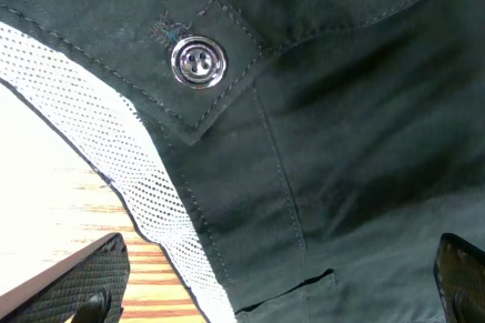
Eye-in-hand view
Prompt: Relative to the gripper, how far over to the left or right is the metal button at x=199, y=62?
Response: 2.5 centimeters to the left

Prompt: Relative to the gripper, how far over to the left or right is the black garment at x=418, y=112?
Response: 5.5 centimeters to the right

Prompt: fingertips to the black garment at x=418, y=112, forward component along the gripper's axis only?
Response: approximately 6.4 centimeters

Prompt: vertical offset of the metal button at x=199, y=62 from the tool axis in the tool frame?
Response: 4.1 centimeters up

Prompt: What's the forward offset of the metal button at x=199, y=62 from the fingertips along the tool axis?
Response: approximately 3.6 centimeters

